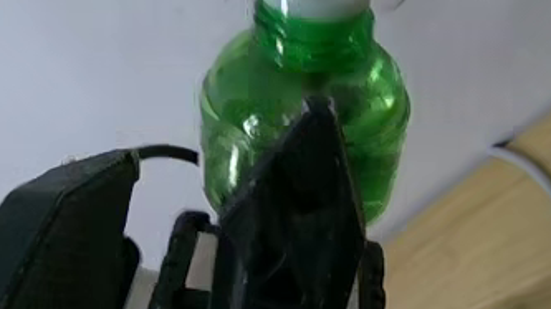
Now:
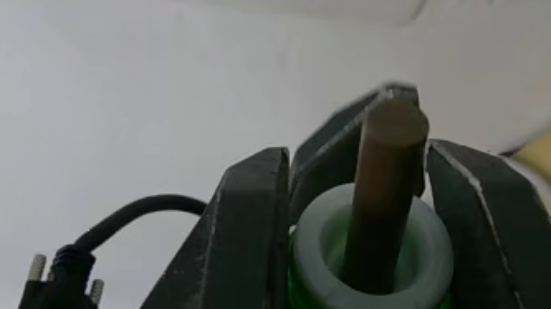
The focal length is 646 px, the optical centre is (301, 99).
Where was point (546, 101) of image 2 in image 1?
[536, 89]
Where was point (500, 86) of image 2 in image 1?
[490, 75]
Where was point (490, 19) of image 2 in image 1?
[477, 6]
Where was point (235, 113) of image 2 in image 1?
hidden
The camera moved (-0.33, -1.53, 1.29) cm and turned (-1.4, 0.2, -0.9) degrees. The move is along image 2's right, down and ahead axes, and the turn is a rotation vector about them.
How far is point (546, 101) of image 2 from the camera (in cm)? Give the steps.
In image 1: (536, 89)
Lens distortion: small
Without the rotation = (536, 89) rotated by (1.4, -0.2, 0.9) degrees = (534, 77)
Disparity in y = 77 − 101 = -24 px
Pixels from centre = 77 − 99 = -22 px
Depth = (focal length × move down − pixels from centre × move ahead) ÷ disparity = (646 × (-1.53) − (-22) × 1.29) ÷ (-24) = (-988.38 − (-28.38)) ÷ (-24) = -960 ÷ (-24) = 40.0 cm
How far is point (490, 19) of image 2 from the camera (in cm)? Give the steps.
In image 1: (477, 6)
Lens distortion: small
Without the rotation = (477, 6) rotated by (1.4, -0.2, 0.9) degrees = (477, -7)
Disparity in y = -7 − 19 = -26 px
Pixels from centre = -7 − 99 = -106 px
Depth = (focal length × move down − pixels from centre × move ahead) ÷ disparity = (646 × (-1.53) − (-106) × 1.29) ÷ (-26) = (-988.38 − (-136.74)) ÷ (-26) = -851.64 ÷ (-26) = 32.8 cm
